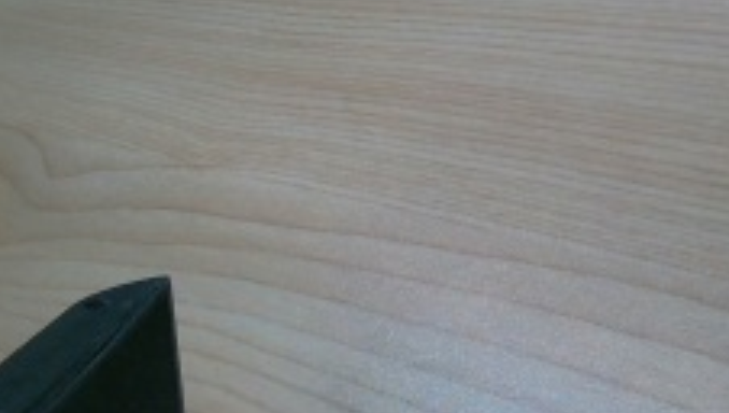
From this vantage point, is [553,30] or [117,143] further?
[117,143]

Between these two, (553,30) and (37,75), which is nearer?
(553,30)

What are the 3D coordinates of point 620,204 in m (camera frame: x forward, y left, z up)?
(0.128, -0.048, 0.000)

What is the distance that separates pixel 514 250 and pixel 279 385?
0.052m

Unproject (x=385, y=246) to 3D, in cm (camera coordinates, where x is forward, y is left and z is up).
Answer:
(14.5, -0.5, -0.9)

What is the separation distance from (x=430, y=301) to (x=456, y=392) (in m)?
0.020

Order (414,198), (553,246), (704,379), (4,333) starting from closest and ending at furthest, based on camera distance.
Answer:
(704,379)
(553,246)
(414,198)
(4,333)

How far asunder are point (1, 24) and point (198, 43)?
0.123 m

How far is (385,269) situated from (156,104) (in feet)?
0.344

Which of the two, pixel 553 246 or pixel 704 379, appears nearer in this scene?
pixel 704 379

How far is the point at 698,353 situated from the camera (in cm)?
10.6

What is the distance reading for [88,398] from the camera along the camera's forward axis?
0.239ft

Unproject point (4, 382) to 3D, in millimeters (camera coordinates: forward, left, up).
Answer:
(70, 35, -17)

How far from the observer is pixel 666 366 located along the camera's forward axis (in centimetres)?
10.7

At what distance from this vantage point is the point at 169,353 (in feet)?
0.304

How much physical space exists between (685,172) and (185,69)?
149 mm

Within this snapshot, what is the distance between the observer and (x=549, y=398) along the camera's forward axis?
112 millimetres

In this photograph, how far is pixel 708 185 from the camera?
12.3 cm

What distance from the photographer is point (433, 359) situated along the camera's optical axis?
0.409 ft

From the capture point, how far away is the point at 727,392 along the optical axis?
101 mm

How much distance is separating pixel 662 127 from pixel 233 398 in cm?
9.9

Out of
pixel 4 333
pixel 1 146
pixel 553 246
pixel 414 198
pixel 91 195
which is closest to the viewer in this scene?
pixel 553 246

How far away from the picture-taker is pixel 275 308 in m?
0.147
